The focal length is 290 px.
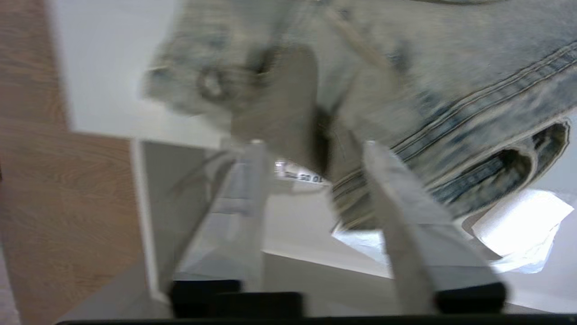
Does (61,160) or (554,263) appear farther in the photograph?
(61,160)

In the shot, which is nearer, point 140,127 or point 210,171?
point 140,127

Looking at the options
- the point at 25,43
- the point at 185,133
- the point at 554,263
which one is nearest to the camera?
the point at 185,133

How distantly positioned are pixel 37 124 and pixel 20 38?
1.117 feet

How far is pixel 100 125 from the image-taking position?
13.22 inches

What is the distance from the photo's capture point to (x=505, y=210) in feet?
1.29

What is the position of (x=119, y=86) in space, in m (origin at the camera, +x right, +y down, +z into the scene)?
(-0.188, -0.089, 0.323)

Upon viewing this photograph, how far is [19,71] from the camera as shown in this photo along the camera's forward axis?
119.7 cm

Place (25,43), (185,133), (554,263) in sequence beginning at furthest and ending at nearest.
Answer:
1. (25,43)
2. (554,263)
3. (185,133)

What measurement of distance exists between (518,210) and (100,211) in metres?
1.44

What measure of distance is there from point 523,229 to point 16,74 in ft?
5.66

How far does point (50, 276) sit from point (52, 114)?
2.833ft

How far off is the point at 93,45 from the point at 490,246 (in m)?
0.56

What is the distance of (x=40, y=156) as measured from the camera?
1.29 m

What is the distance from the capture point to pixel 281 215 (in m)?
0.54

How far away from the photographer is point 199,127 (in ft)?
1.01

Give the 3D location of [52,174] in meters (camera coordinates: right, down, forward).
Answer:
(-1.057, 0.035, 1.298)

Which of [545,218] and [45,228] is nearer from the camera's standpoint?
[545,218]

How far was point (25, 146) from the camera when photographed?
129.7cm

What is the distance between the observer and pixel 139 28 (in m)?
0.30

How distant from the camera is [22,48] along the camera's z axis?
3.819 ft

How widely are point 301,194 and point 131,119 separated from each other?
11.54 inches

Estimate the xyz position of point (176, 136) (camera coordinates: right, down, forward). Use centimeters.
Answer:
(-12.1, -3.2, 31.5)
